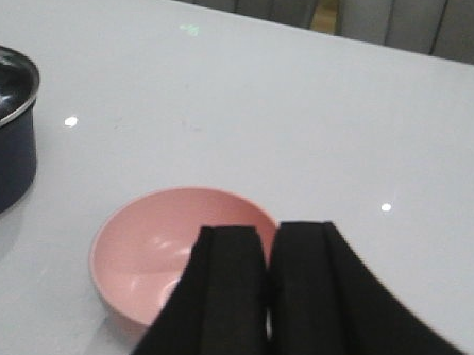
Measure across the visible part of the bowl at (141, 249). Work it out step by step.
Real size ≈ 12.6 cm
Edge pixels: (97, 288), (248, 202)
Size in the image = sqrt((248 - 97)^2 + (288 - 202)^2) = 174 px
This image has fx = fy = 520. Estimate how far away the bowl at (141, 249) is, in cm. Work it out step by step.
Depth = focal length * real size / size in the image = 520 * 12.6 / 174 = 37.7 cm
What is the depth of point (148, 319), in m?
0.367
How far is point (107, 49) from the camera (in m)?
0.770
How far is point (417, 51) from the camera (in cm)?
130.4
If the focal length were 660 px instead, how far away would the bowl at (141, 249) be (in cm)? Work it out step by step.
Depth = focal length * real size / size in the image = 660 * 12.6 / 174 = 47.8 cm
